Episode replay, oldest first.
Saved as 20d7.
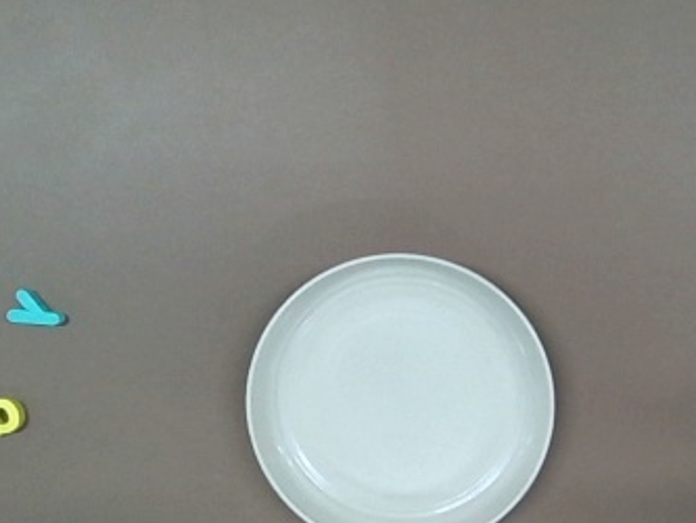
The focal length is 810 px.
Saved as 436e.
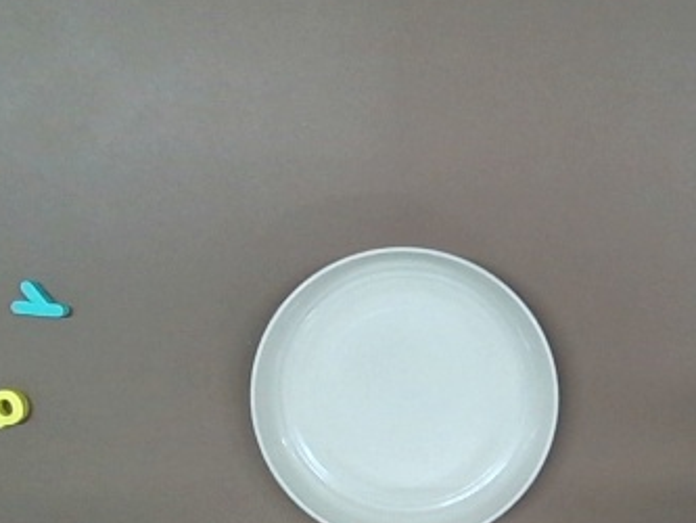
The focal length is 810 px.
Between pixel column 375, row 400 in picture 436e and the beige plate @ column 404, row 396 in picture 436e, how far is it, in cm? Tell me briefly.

Roughly 2.0 centimetres in a straight line.

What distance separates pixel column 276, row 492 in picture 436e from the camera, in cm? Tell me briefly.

Looks like 56.0 centimetres.

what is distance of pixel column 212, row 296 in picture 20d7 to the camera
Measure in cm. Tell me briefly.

Close to 55.6 centimetres.

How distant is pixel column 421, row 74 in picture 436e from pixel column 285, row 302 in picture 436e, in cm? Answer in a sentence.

I'd say 16.8 centimetres.

